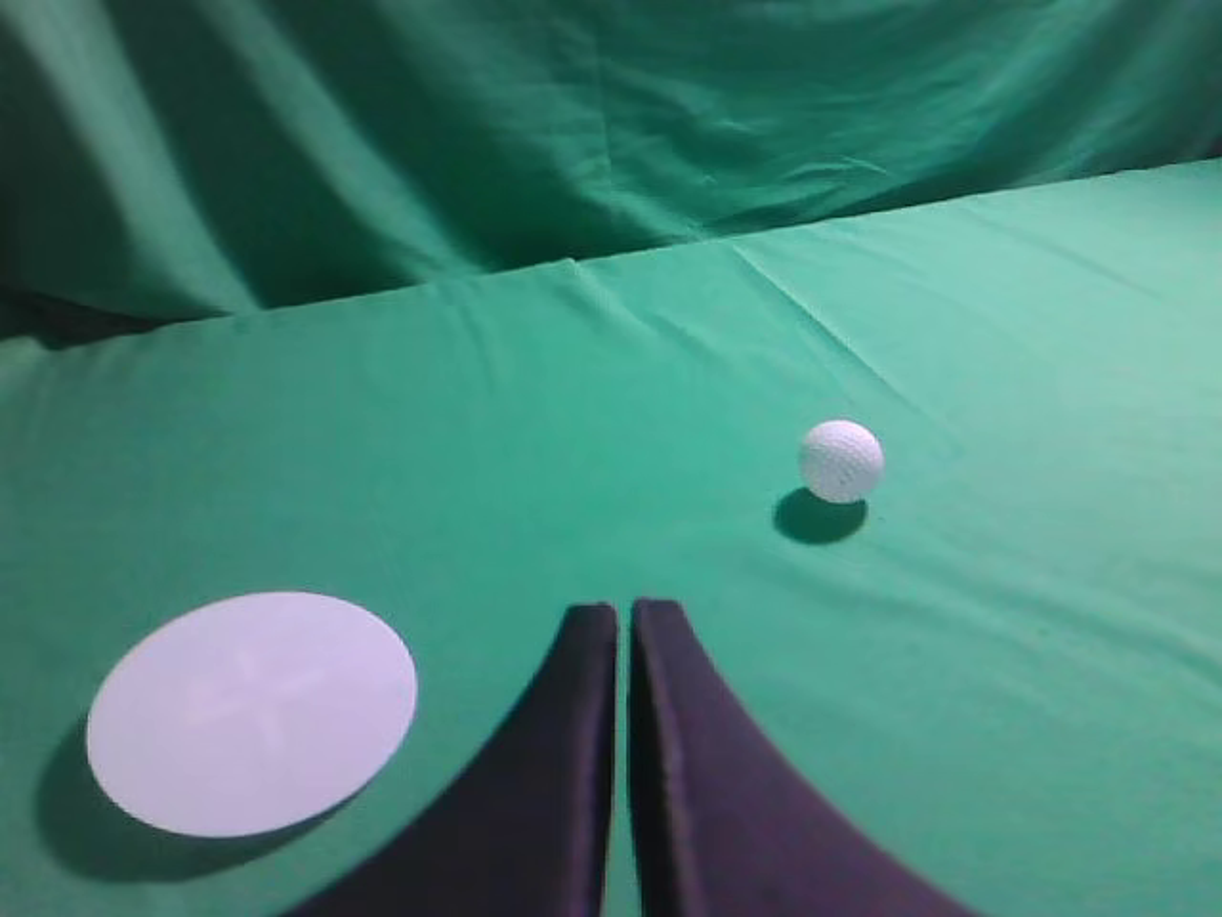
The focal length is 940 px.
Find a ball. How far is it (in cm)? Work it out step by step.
Position in the image: (842, 453)
Edges: (800, 462), (883, 462)
Apparent span = 883 - 800 = 83 px
True span ~ 3.8 cm
Distance = focal length * true span / apparent span = 940 * 3.8 / 83 = 43.0 cm
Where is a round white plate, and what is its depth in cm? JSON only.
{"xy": [264, 705], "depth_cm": 36.2}
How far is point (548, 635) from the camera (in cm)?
39.5
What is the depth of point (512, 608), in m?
0.41
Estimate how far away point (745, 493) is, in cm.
47.2
